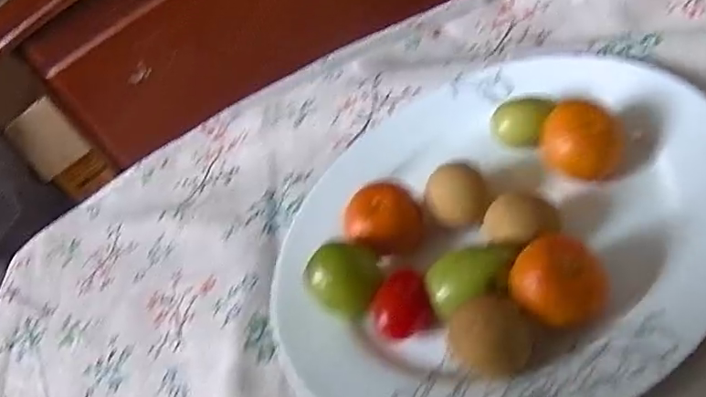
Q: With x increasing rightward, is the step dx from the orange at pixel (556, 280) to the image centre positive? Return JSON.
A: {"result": "no"}
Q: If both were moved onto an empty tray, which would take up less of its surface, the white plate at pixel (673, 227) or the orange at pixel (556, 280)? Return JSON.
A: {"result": "the orange"}
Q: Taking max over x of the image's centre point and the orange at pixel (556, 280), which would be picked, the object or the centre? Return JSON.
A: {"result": "the object"}
